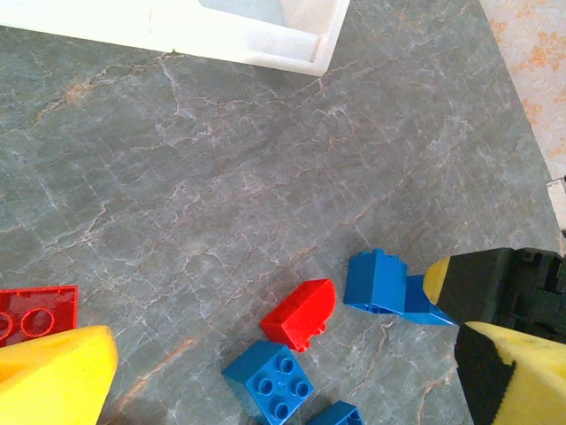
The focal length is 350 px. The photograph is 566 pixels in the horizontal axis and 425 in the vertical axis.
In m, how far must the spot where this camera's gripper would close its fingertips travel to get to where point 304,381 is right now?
0.12

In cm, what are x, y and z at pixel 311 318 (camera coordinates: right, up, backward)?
(2.1, -6.5, -21.7)

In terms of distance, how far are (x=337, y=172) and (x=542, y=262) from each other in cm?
15.6

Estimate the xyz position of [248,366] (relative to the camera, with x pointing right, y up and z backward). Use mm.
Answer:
(-18, -88, -200)

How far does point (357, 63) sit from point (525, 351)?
12.93 inches

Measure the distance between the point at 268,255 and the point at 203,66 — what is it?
149 millimetres

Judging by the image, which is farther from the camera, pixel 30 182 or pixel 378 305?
pixel 378 305

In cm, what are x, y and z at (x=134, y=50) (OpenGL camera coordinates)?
(-9.9, 11.3, -23.8)

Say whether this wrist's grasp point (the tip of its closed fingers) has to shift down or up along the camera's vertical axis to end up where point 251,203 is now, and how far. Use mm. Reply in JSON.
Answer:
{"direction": "up", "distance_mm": 42}

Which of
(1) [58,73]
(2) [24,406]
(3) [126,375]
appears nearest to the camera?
(2) [24,406]

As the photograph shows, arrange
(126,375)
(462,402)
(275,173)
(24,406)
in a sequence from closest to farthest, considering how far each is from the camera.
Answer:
(24,406) < (126,375) < (275,173) < (462,402)

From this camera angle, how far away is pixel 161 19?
0.676ft

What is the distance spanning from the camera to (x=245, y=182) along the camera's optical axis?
0.833 ft

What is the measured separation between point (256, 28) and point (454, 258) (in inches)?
8.09

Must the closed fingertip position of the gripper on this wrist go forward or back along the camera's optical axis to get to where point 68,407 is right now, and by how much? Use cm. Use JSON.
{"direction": "back", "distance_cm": 1.8}

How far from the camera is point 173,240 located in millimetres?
220

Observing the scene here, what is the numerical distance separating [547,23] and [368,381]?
550mm

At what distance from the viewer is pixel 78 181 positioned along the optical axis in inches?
7.96

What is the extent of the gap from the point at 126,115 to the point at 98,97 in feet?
0.06

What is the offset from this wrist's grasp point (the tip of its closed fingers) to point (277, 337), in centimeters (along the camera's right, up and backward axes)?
(-0.2, -4.4, -12.7)

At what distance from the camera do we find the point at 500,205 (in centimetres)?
40.6

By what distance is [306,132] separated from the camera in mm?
293

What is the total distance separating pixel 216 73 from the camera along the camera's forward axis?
10.43 inches

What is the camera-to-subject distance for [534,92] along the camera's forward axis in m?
0.51

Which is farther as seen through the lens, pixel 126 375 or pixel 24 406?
pixel 126 375

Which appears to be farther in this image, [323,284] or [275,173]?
[275,173]

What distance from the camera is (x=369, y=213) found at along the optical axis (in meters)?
0.30
